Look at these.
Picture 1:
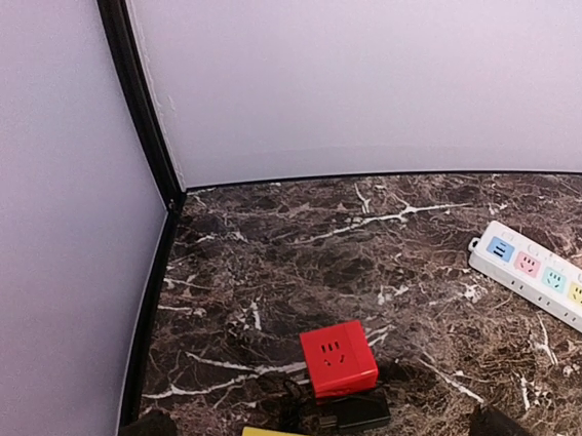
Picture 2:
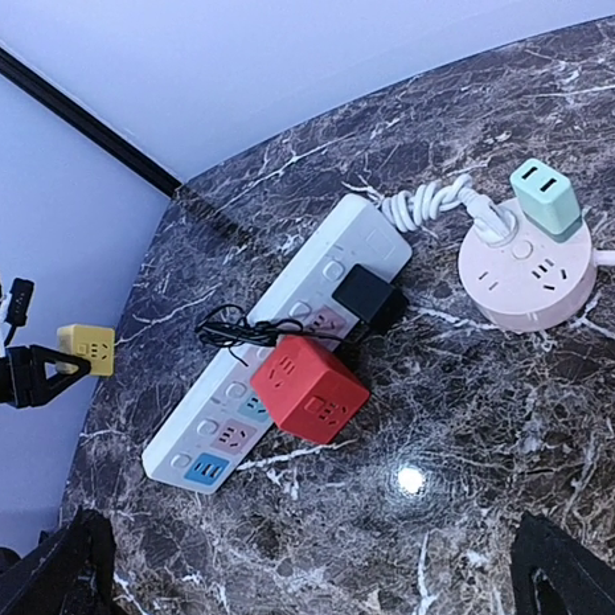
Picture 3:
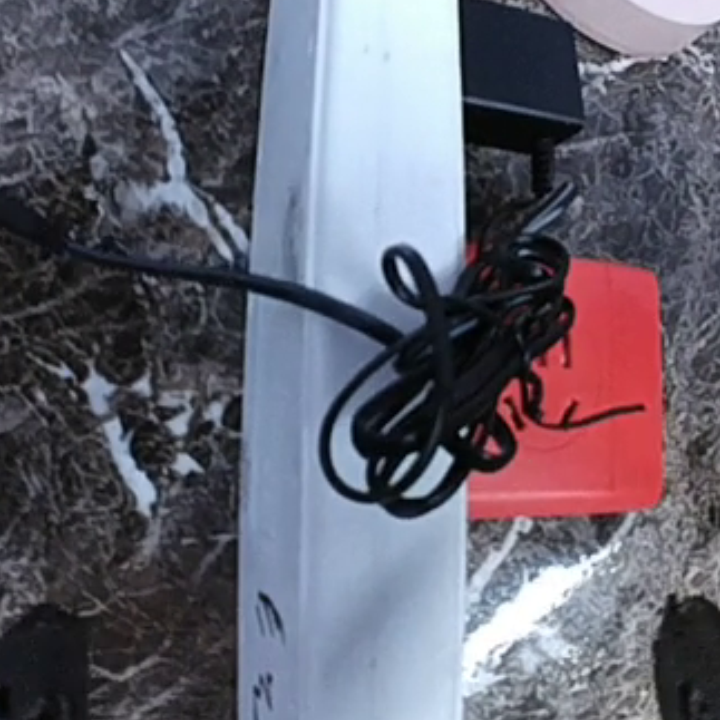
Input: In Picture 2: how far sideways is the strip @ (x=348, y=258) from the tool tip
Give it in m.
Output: Around 0.019 m to the right.
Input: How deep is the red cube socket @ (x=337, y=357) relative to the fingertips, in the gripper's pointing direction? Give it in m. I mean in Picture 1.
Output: 0.175 m ahead.
